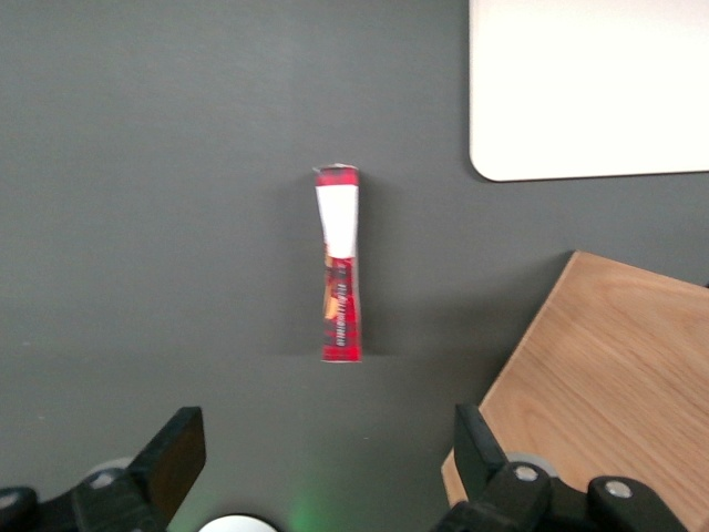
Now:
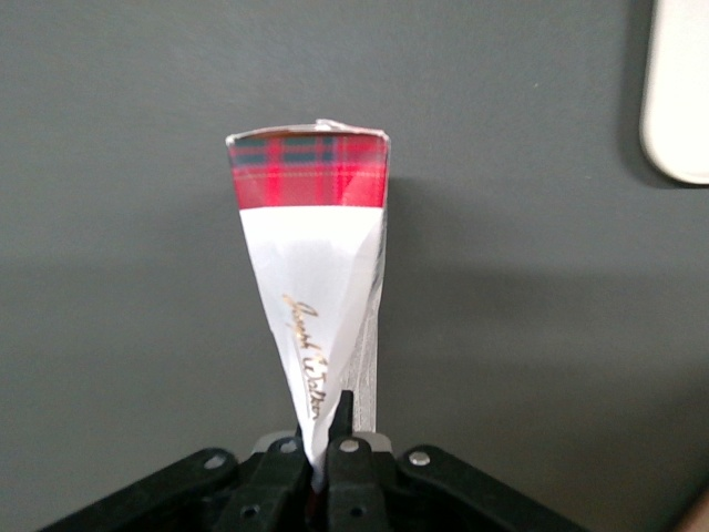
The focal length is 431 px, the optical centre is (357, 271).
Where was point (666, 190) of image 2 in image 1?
[485, 183]
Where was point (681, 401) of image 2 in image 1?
[506, 290]
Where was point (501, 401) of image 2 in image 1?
[417, 294]
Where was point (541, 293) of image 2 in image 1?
[433, 236]
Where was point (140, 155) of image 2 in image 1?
[234, 174]
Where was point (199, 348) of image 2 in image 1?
[263, 271]
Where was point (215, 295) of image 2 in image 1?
[271, 243]
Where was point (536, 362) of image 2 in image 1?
[433, 272]
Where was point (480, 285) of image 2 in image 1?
[403, 233]
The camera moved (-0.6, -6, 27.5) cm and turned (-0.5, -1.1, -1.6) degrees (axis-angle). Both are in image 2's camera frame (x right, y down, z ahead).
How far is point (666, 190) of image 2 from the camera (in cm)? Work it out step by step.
In image 1: (485, 183)
Lens distortion: small
Corrected for the turn = (485, 183) rotated by (0.5, 1.1, 1.6) degrees = (497, 182)
Shift in x = 497 - 666 = -169 px
Pixels from centre = 497 - 357 = 140 px
Depth = (focal length · move right - pixels from centre · move ahead) / shift = (431 · (-0.6) - 140 · 27.5) / (-169) = (-258.6 - 3850) / (-169) = -4108.6 / (-169) = 24.3 cm
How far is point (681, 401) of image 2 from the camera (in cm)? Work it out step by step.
In image 1: (506, 290)
Lens distortion: small
Corrected for the turn = (506, 290) rotated by (0.5, 1.1, 1.6) degrees = (515, 291)
Shift in x = 515 - 681 = -166 px
Pixels from centre = 515 - 357 = 158 px
Depth = (focal length · move right - pixels from centre · move ahead) / shift = (431 · (-0.6) - 158 · 27.5) / (-166) = (-258.6 - 4345) / (-166) = -4603.6 / (-166) = 27.7 cm
